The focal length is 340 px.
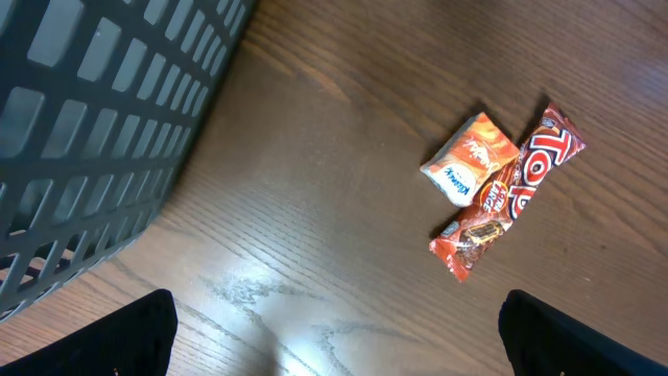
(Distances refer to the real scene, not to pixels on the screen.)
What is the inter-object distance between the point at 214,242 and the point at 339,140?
161 mm

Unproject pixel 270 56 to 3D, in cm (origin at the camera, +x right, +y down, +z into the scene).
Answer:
(-6.3, -12.8, 32.7)

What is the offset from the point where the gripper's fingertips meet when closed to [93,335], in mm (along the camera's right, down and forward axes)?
(-48, -4, -28)

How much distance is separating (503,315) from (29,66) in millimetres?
168

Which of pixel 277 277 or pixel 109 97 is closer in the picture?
pixel 109 97

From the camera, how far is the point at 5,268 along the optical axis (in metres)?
0.147

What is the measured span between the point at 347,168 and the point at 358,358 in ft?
0.637

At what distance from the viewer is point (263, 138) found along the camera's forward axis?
1.088 ft

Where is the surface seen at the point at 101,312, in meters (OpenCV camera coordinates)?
(-0.239, 0.127, 0.343)

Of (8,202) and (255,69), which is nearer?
(8,202)

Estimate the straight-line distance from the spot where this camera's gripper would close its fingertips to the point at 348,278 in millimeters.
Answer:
251

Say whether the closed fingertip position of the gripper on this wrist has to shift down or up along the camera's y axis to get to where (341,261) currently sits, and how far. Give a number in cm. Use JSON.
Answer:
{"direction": "down", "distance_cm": 3.9}

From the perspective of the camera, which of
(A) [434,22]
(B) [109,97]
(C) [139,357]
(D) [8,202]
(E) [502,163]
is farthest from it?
(A) [434,22]

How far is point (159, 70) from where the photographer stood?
18.9 centimetres

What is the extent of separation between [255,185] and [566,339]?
297 mm

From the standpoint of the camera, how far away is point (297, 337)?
344mm

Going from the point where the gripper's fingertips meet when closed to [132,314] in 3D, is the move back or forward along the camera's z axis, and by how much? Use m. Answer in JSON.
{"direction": "back", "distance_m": 0.018}

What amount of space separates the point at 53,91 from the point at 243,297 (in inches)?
10.26

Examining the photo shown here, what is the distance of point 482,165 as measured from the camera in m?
0.297

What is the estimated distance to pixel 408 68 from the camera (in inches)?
12.92

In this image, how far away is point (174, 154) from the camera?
0.279 meters

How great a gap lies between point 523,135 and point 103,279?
17.49 inches

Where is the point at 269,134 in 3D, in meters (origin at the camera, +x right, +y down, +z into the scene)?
(-0.065, -0.053, 0.331)

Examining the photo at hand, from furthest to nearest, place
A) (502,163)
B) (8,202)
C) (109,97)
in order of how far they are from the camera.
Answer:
(502,163)
(109,97)
(8,202)

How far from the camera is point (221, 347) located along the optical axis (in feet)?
1.130

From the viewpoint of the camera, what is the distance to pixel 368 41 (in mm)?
327

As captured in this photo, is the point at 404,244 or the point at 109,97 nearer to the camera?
the point at 109,97
